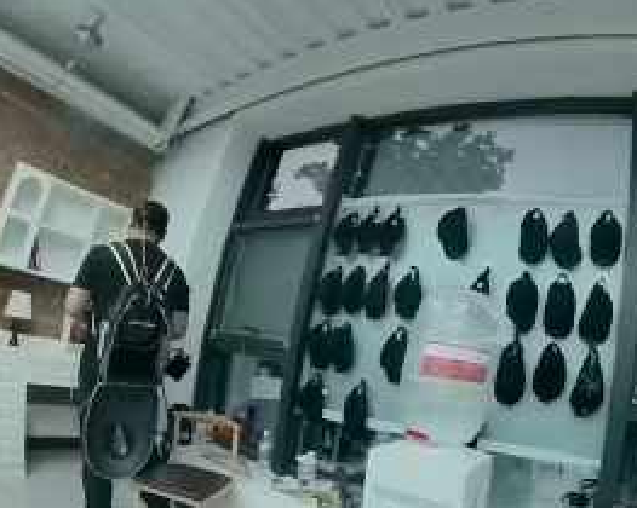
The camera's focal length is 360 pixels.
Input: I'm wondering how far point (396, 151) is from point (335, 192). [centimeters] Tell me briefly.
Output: Approximately 45 cm.
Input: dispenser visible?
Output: Yes.
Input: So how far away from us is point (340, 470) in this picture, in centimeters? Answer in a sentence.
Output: Its depth is about 180 cm.
